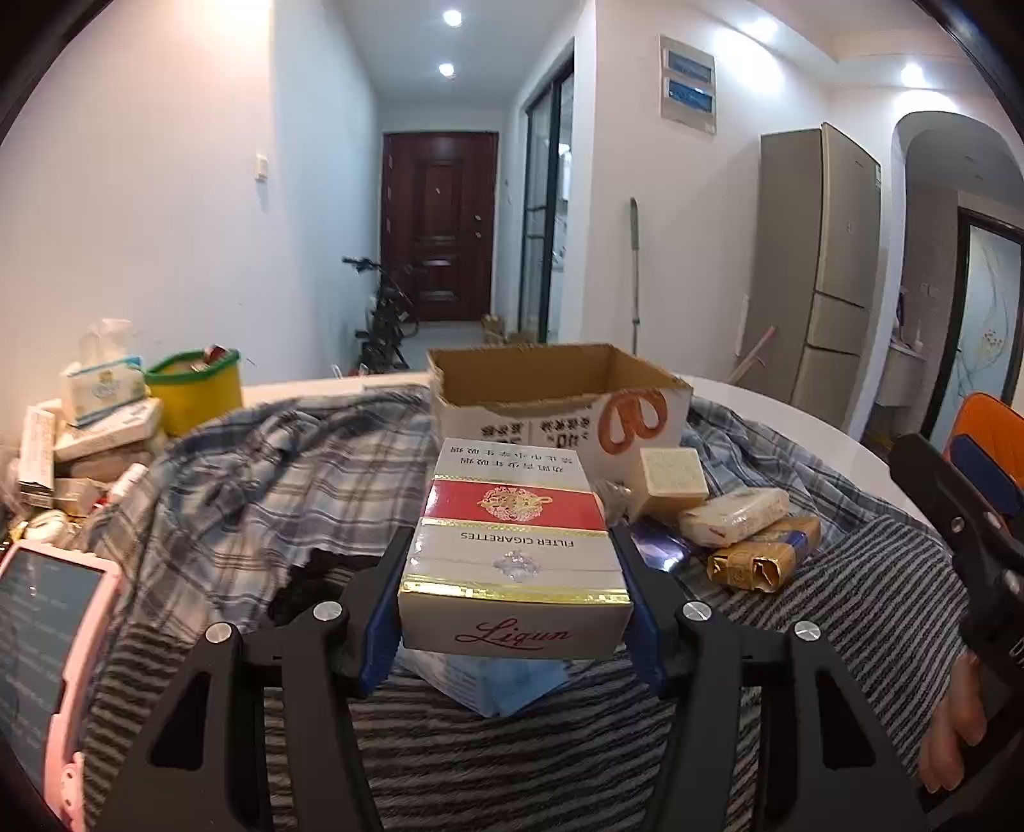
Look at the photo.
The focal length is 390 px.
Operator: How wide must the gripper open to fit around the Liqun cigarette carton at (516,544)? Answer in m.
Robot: 0.054 m
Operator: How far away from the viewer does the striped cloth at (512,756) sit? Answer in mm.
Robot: 114 mm
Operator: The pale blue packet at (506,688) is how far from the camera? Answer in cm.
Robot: 13.4 cm
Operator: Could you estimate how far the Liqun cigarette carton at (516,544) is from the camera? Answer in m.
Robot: 0.101 m
